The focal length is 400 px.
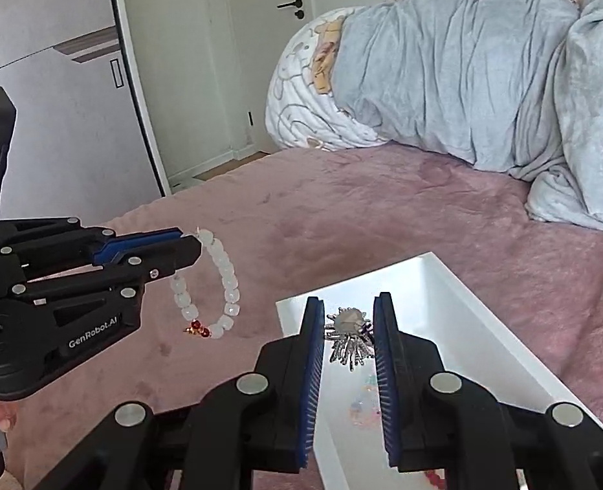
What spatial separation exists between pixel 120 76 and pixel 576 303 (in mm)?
1974

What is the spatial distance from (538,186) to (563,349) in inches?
14.70

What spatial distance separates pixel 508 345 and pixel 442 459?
0.271 m

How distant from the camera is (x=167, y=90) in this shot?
2342 mm

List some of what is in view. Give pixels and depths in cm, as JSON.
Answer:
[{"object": "silver spiky brooch", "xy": [349, 336], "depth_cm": 11.6}, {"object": "white box", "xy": [487, 325], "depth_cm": 31.8}]

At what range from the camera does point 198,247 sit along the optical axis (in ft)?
0.751

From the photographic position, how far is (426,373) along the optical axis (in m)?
0.079

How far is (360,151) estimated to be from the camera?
103.4 centimetres

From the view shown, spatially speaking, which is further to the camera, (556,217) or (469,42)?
(469,42)

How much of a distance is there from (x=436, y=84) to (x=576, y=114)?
359 mm

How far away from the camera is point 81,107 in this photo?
1598 mm

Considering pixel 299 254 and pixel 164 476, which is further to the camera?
pixel 299 254

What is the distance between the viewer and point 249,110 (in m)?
2.719

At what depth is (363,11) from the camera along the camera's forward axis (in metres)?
0.952

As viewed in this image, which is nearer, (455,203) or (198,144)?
(455,203)

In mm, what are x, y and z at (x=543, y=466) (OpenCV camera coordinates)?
(42, 42, 54)

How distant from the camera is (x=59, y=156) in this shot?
160.0 cm

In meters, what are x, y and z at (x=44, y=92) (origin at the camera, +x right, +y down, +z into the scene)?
(-1.210, -0.649, 1.459)
